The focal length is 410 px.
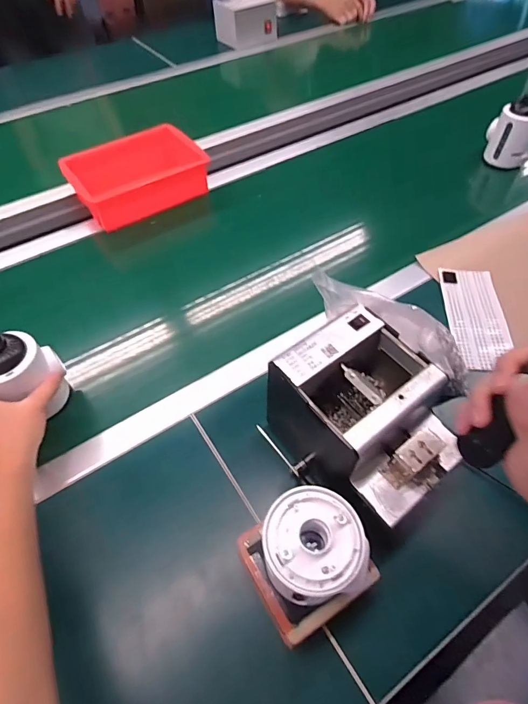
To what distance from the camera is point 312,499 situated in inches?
13.42

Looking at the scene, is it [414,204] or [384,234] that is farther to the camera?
[384,234]

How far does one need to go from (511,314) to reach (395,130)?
1.833 feet

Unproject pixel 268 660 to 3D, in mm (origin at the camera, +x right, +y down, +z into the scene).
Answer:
(4, 288, 383)

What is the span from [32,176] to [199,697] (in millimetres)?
1981

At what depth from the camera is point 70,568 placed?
451 millimetres

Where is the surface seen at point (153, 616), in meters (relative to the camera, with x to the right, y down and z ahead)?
(-0.110, 0.265, 0.409)

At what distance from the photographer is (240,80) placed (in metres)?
1.48

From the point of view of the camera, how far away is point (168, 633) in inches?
15.78

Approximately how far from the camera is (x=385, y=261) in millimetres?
1272

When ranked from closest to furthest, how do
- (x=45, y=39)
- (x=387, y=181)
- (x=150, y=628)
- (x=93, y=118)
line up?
(x=150, y=628) → (x=387, y=181) → (x=45, y=39) → (x=93, y=118)

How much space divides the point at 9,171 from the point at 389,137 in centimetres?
143.0

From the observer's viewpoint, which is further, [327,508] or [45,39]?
[45,39]

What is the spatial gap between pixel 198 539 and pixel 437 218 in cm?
98.7

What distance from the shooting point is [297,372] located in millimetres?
392

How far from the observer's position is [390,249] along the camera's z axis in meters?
1.24

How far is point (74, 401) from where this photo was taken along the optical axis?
59.6 centimetres

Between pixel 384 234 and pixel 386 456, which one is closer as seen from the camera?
pixel 386 456

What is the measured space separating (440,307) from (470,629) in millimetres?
434

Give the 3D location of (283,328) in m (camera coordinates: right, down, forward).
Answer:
(0.031, -0.038, 0.644)

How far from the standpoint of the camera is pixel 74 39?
5.084 feet

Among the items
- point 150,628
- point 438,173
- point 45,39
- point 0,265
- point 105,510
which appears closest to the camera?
point 150,628

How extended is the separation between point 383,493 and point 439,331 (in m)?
0.22
